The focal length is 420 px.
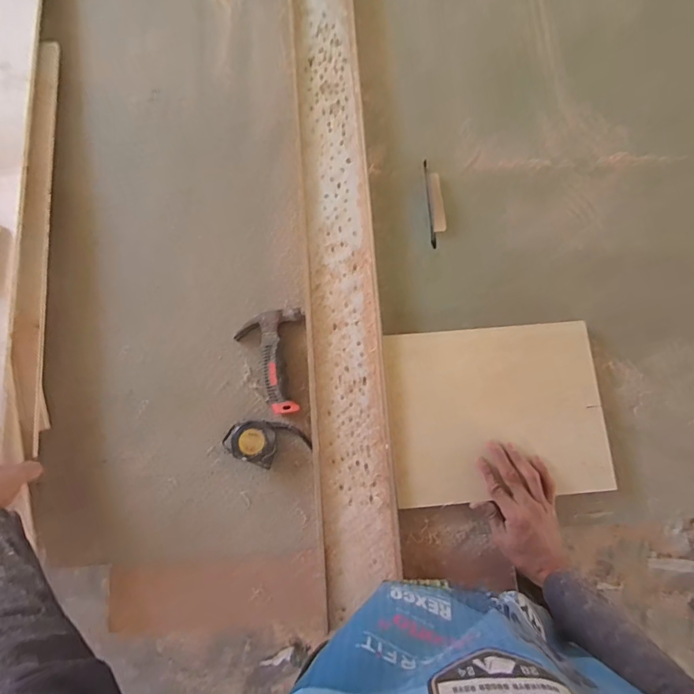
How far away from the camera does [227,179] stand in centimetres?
70.6

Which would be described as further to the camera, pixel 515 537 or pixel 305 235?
pixel 305 235

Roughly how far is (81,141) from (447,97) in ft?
2.01

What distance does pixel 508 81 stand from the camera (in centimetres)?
73.6

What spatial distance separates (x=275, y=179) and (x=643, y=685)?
0.79 metres

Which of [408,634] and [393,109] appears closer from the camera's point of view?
[408,634]

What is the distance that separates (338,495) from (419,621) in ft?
0.66

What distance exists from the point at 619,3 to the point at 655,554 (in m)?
1.42

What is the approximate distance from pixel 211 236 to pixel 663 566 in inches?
61.00

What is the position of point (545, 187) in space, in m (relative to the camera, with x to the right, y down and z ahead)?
(0.329, -0.264, 0.699)

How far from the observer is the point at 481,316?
0.66 metres

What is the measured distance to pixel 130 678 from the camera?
1.14m

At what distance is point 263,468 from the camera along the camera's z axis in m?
0.60

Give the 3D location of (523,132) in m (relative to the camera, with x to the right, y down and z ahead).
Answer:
(0.301, -0.365, 0.716)

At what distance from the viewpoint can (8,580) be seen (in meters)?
0.39

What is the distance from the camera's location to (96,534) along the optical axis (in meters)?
0.59

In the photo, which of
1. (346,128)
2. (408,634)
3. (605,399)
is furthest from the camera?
(346,128)

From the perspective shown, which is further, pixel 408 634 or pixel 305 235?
pixel 305 235

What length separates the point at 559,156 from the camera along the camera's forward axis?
0.72 metres

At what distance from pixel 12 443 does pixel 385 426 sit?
505 millimetres

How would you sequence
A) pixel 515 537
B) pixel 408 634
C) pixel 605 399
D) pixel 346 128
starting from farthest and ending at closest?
1. pixel 346 128
2. pixel 605 399
3. pixel 515 537
4. pixel 408 634

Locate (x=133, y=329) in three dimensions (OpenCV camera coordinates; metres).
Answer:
(-0.331, -0.027, 0.652)

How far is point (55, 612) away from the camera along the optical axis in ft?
1.27
